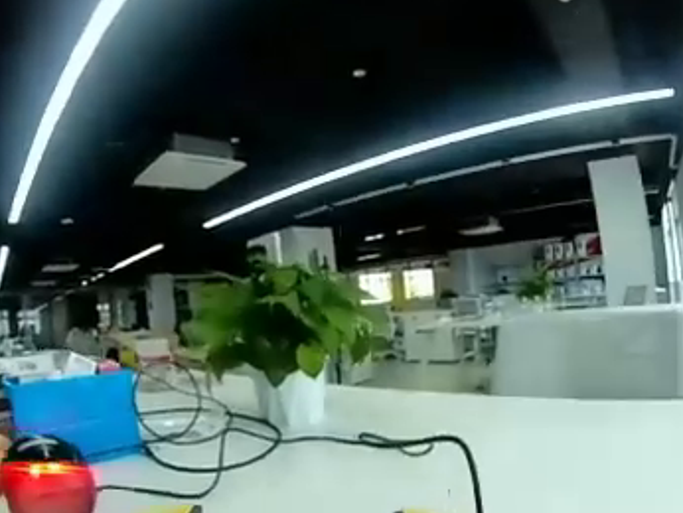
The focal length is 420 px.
Operator: Checking: how far is the point at [397, 40] from my camera right now? Reply in plain English.
Robot: The point at [397, 40] sits about 8.6 ft away.
Operator: How much distance lies between the point at [585, 64] and the point at [103, 66], point to point? Reply in plain English.
Robot: Just about 11.7 ft.
Operator: Checking: how far is the point at [103, 66] from my camera right now? Reply in plain English.
Robot: I'd say 7.8 ft.
